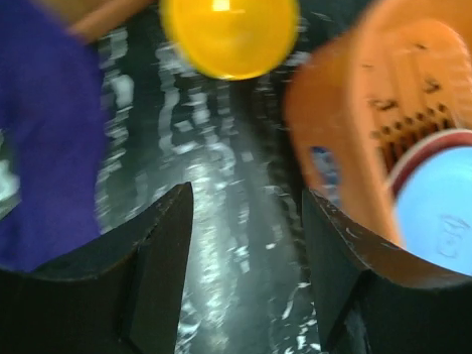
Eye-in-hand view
> Estimate depth: the light blue plate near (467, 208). A rough figure will do.
Approx. 43 centimetres.
> Report the distance the bin near (467, 46) lies ahead of the fingertips along the gripper's heading. A rough figure will do.
Approx. 29 centimetres.
> sideways offset the bin near (467, 46) vs gripper
A rough figure will do.
24 centimetres right.
> What's the horizontal offset of the light blue plate from the tool tip in this view? A rough figure will do.
23 centimetres right.
